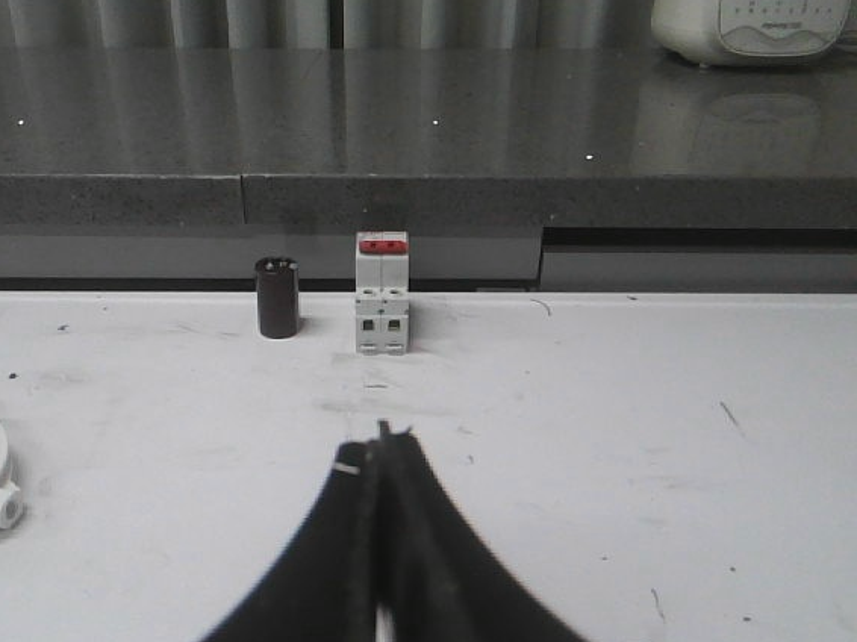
For my lab report, what is the width of the breaker in inches? Tell me briefly.
To grasp the breaker, the gripper must open about 1.3 inches.

Looking at this picture, how long is the breaker in inches? Tell me briefly.
Taking its longest dimension, the breaker measures about 3.2 inches.

